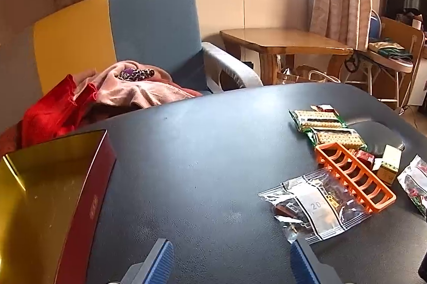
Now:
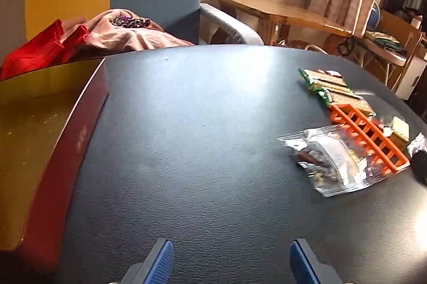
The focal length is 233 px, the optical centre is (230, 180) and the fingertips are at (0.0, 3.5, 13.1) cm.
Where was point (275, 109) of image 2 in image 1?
[263, 160]
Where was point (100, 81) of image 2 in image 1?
[106, 149]
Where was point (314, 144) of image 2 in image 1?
[290, 196]
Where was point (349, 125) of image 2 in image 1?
[332, 167]
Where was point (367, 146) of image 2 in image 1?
[350, 187]
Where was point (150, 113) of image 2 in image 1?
[152, 176]
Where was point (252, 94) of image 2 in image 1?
[243, 146]
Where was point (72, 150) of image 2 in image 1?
[87, 217]
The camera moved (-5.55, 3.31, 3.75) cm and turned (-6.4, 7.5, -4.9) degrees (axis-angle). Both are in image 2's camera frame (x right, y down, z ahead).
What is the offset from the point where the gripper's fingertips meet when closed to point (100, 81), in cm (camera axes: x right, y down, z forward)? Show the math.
In image 1: (106, 149)
Lens distortion: too large to triangulate
Estimated depth ≈ 24.2 cm
Right of the camera ≈ -16.5 cm
Down from the camera ≈ -12.7 cm
From the fingertips = (right, down, depth) − fingertips = (-16.5, -12.7, 24.2) − (0.0, 3.5, 13.1) = (-16.5, -16.2, 11.1) cm
If I closed now, would that point be between the fingertips? no
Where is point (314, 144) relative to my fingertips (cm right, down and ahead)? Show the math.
In image 1: (290, 196)
Lens distortion: small
Corrected for the turn = (290, 196) rotated by (6.4, -7.5, 4.9) degrees = (258, 174)
Shift in x = 258 − 314 = -56 px
Pixels from centre = 258 − 230 = 28 px
Depth = (focal length × move right − pixels from centre × move ahead) / shift = (233 × (-5.55) − 28 × 3.75) / (-56) = (-1293.15 − 105) / (-56) = -1398.15 / (-56) = 25.0 cm
Right of the camera ≈ 9.5 cm
Down from the camera ≈ -4.2 cm
From the fingertips = (right, down, depth) − fingertips = (9.5, -4.2, 25.0) − (0.0, 3.5, 13.1) = (9.5, -7.7, 11.9) cm
If I closed now, would that point be between the fingertips? no
